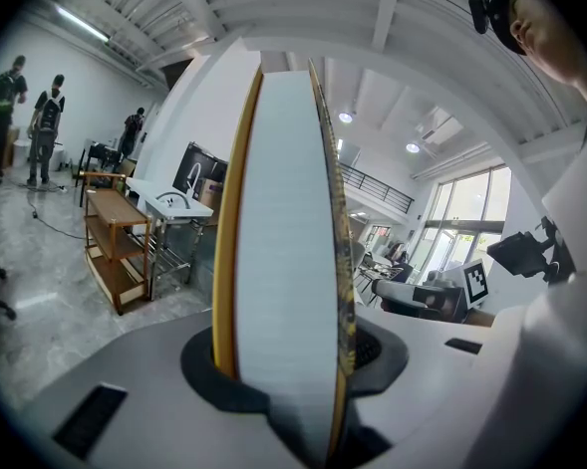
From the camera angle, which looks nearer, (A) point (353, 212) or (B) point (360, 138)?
(B) point (360, 138)

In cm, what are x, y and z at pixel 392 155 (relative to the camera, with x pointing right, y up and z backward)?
(504.8, 395.5, -628.4)

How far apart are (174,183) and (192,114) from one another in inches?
33.49

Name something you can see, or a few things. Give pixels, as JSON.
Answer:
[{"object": "thick orange-covered book", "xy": [282, 223]}]

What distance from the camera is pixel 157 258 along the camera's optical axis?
89.2 cm

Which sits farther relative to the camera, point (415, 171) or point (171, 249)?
point (415, 171)

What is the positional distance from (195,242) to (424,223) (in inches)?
306.33

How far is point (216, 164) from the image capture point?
2.45 metres

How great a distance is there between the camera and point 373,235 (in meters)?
7.52

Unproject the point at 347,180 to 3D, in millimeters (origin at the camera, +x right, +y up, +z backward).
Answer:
(2655, 2634, -6896)

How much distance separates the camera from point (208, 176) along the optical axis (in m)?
2.11

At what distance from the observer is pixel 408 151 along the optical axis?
5.58m

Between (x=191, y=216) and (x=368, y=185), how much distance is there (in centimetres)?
763.7

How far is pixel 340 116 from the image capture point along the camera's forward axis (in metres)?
5.39

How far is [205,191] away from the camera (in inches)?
75.83

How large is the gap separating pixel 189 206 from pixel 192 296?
0.87 meters

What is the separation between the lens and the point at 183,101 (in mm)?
1016

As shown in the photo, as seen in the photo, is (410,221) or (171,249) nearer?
(171,249)
